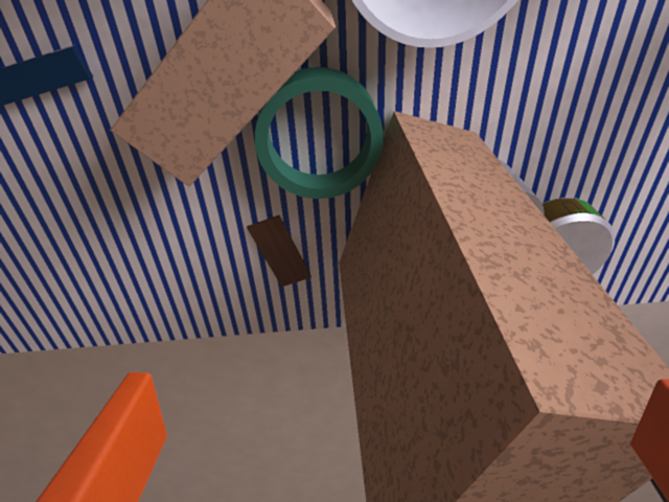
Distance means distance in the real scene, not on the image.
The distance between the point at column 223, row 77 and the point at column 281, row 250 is 0.179 m.
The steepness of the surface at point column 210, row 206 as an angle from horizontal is 0 degrees.
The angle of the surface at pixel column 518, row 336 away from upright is 0 degrees.
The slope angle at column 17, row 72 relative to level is 0 degrees.
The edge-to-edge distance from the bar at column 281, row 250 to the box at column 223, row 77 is 0.076 m.
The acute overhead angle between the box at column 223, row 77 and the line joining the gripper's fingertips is 43 degrees.
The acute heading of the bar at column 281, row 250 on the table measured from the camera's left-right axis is 70 degrees.
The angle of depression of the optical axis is 53 degrees.
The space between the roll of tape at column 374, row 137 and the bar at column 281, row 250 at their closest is 0.037 m.
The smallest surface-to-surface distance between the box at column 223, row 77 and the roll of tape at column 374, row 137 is 0.006 m.
